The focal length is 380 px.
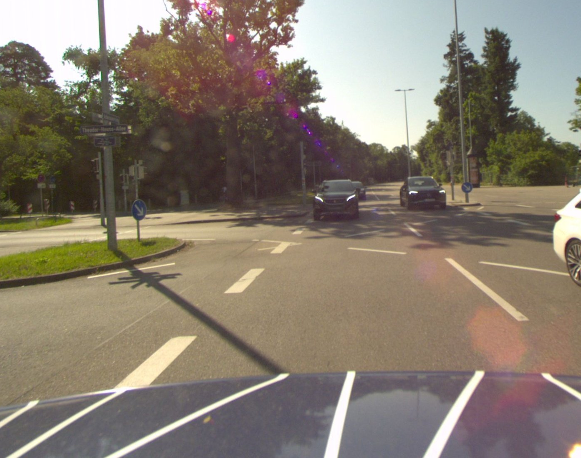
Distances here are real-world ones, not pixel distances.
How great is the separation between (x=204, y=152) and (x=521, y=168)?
112 feet

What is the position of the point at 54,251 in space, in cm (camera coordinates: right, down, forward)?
(-649, 55, 1216)

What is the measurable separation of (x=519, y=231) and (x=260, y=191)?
4535cm

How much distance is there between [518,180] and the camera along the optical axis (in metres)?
40.6

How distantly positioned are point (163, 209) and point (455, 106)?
2411 inches

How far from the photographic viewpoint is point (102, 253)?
10.6 metres

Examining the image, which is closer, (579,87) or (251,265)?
(251,265)

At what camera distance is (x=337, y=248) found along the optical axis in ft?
30.9

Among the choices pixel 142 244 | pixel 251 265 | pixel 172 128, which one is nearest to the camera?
pixel 251 265

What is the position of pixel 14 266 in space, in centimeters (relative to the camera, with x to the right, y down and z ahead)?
(-602, 74, 980)

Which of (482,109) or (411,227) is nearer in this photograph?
(411,227)

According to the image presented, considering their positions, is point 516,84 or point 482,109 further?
point 482,109

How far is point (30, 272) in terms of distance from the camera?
8975mm

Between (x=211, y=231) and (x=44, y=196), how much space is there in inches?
1322

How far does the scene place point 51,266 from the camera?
9.26m

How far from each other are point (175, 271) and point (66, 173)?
38.4m

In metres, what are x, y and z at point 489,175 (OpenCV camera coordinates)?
(29.13, -7.58, 51.11)

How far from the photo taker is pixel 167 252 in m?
10.2

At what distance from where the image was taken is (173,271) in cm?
832

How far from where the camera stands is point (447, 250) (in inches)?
324

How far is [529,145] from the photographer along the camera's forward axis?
1612 inches

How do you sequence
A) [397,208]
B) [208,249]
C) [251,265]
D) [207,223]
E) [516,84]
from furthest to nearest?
[516,84], [397,208], [207,223], [208,249], [251,265]

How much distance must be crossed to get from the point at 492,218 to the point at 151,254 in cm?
1143
